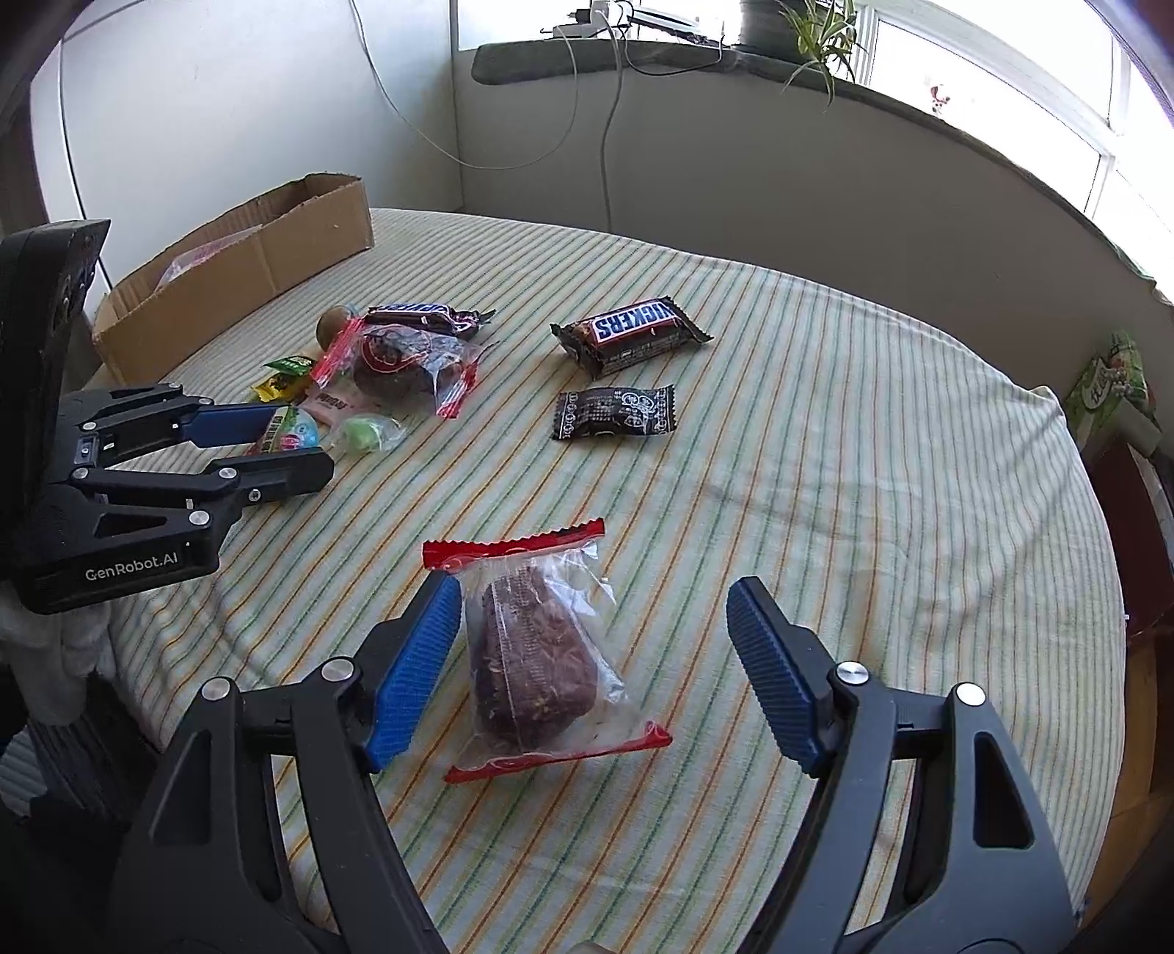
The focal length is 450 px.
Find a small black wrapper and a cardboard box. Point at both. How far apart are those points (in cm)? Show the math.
Small black wrapper: pixel (637, 412), depth ≈ 18.6 cm
Cardboard box: pixel (315, 220), depth ≈ 26.4 cm
Difference across the image ≈ 28.4 cm
Depth difference = 26.4 - 18.6 = 7.8 cm
Straight-line distance = sqrt(difference across the image^2 + depth difference^2) = sqrt(28.4^2 + 7.8^2) = 29.5 cm
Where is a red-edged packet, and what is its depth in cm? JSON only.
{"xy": [548, 697], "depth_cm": 9.6}
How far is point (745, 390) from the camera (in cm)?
20.8
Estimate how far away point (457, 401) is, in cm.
18.1
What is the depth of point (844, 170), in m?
0.44
